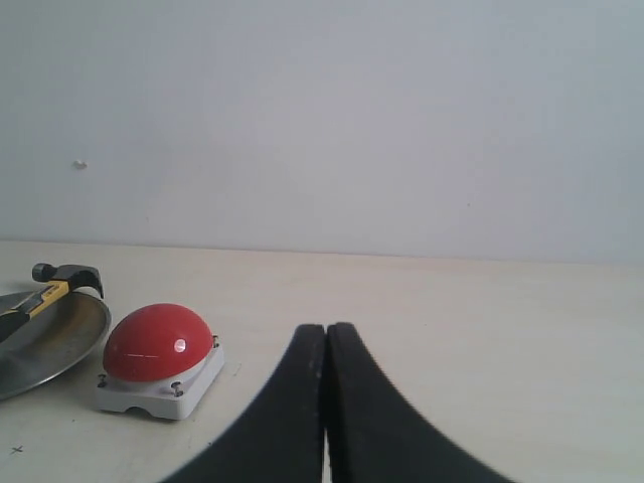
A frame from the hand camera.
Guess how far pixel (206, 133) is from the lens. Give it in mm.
~654 mm

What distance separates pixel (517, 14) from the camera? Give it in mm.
~556 mm

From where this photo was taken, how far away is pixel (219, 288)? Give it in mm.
~614 mm

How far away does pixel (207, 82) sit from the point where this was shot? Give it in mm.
~626 mm

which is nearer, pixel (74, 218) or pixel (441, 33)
pixel (441, 33)

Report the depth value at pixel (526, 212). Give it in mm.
~648 mm

